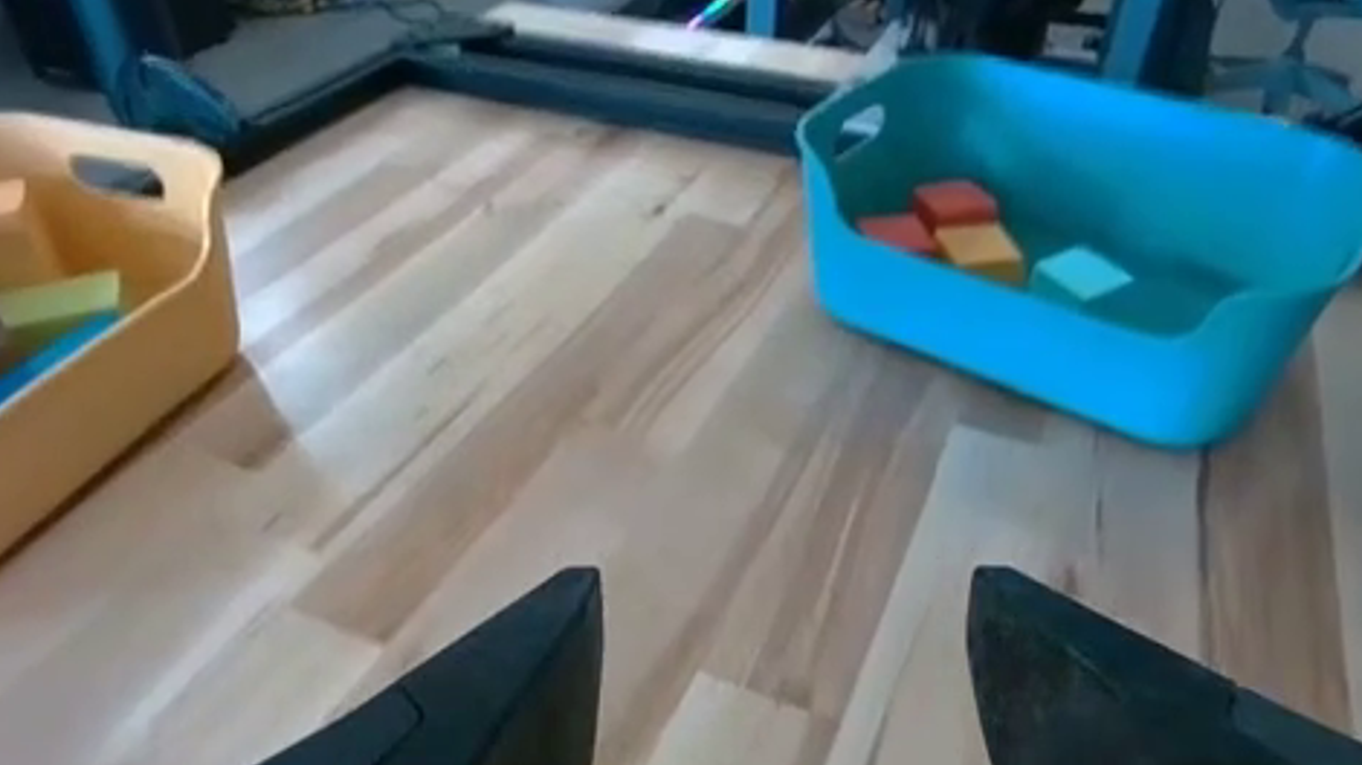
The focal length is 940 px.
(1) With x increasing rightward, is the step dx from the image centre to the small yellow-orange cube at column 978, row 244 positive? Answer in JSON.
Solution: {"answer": "yes"}
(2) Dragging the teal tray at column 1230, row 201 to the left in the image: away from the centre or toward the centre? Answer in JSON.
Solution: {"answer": "toward the centre"}
